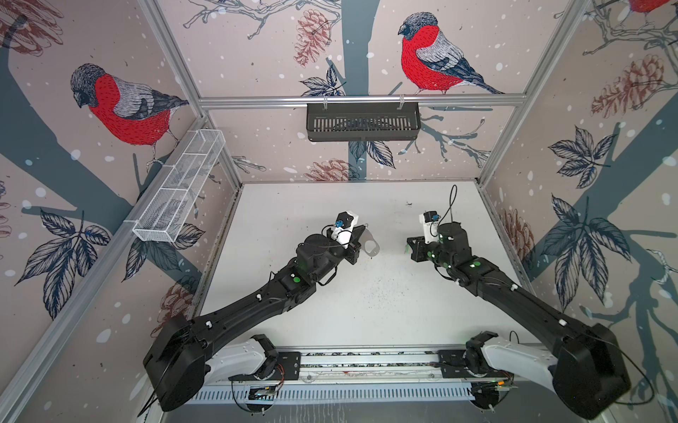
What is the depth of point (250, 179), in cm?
128.6
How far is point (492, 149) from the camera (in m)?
1.145
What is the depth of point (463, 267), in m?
0.605
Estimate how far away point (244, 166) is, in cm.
123.4
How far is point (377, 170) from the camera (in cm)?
124.8
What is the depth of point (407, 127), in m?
0.961
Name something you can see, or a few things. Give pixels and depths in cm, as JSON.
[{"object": "aluminium base rail", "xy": [334, 376], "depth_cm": 73.6}]
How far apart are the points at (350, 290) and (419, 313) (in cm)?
24.0
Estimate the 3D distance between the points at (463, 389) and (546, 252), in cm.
52.2
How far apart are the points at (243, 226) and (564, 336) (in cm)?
105.3
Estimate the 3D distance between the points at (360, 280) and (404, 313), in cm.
18.4
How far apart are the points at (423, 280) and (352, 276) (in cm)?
25.3
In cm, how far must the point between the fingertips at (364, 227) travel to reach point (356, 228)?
3.7
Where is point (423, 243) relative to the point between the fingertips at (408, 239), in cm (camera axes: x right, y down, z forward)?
1.9, -0.5, -10.4
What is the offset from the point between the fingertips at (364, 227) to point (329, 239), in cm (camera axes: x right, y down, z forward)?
-9.8, 3.0, -3.3
